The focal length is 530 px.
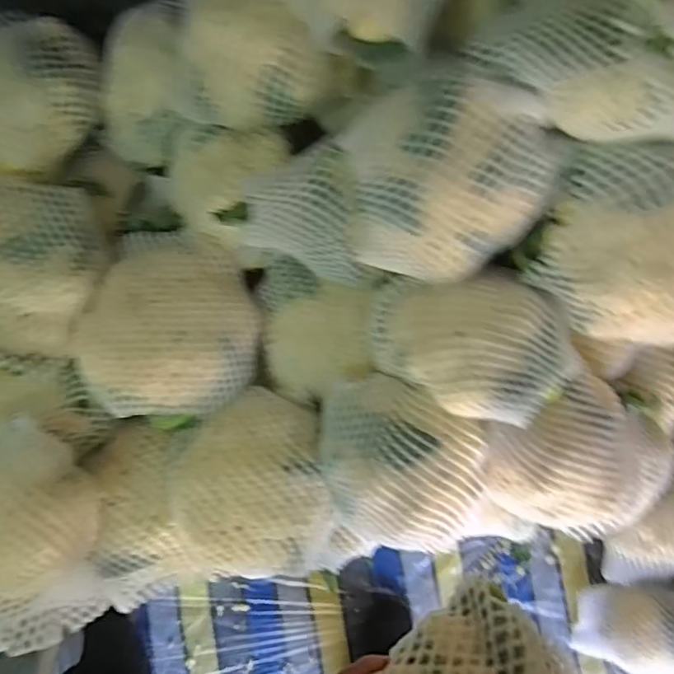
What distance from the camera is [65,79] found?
2.007 ft

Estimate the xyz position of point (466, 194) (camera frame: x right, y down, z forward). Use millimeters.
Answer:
(124, -136, 506)

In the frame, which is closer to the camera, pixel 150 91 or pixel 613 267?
pixel 613 267

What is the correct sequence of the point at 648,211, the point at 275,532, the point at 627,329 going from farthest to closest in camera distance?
the point at 275,532 → the point at 627,329 → the point at 648,211

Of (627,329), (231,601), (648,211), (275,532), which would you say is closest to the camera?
(648,211)

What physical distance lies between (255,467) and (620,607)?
0.693 m

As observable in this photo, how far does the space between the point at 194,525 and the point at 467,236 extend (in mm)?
452

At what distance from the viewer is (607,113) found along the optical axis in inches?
18.92

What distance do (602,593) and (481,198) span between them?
758mm

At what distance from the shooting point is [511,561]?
94.6cm

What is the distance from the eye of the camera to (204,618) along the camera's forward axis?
911 mm

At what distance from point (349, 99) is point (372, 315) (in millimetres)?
249

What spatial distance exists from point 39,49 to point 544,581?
1100 millimetres

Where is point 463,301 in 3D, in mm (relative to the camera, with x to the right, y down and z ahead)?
(144, -41, 601)

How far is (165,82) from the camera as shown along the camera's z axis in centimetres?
62.7

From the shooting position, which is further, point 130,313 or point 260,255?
point 260,255

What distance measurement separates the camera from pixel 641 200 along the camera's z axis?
496 mm

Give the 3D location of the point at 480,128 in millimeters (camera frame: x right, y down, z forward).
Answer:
(133, -193, 490)

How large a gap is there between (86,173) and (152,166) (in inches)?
3.69

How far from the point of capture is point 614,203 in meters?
0.508

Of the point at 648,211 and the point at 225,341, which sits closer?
the point at 648,211

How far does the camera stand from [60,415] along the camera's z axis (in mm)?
629

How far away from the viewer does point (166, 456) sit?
0.684m
